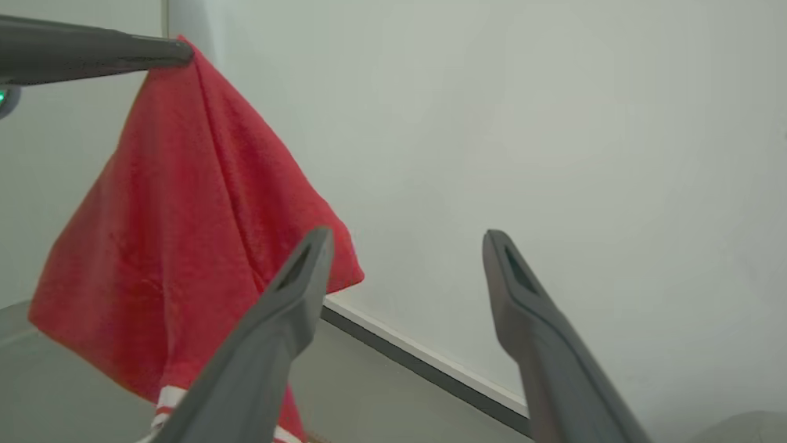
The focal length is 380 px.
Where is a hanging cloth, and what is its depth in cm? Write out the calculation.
Location: (187, 217)
Opposite edges: (45, 333), (288, 151)
Apparent size = sqrt((288 - 45)^2 + (333 - 151)^2) = 304 px
Actual size: about 14.6 cm
Distance from the camera = focal length * actual size / apparent size = 380 * 14.6 / 304 = 18.2 cm
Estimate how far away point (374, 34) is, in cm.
66.4
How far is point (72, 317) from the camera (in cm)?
17.6
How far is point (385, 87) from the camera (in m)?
0.678
